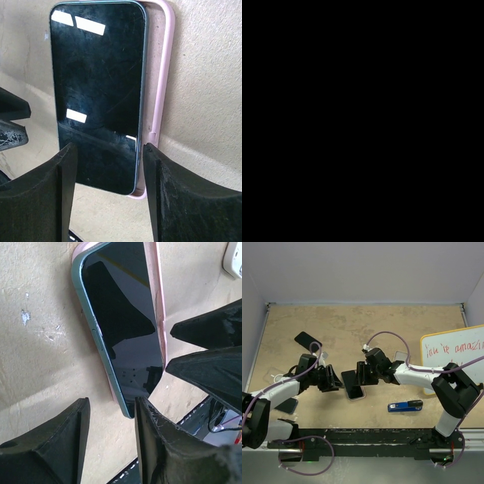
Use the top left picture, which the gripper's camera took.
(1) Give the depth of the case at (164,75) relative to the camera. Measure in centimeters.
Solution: ~14.8 cm
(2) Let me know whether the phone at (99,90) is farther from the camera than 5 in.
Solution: yes
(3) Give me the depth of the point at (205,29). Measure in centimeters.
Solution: ~12.9 cm
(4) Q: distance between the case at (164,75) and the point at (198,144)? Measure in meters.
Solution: ~0.053 m
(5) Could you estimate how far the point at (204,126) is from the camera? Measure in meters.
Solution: ~0.148 m
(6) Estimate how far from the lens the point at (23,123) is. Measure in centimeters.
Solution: ~25.2 cm
